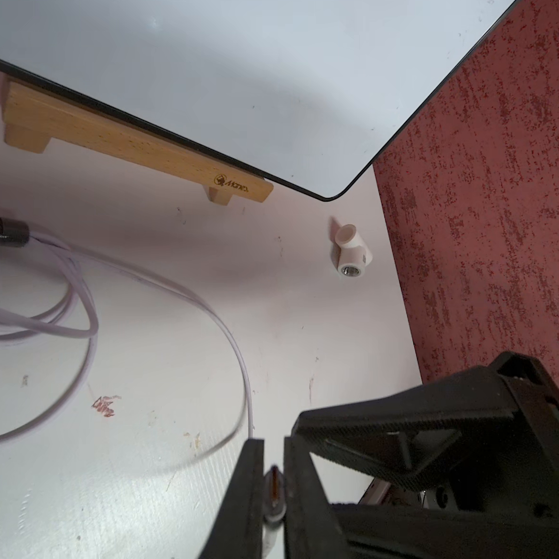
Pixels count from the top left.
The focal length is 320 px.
jaw tip to the wooden stand near [137, 145] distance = 0.190 meters.
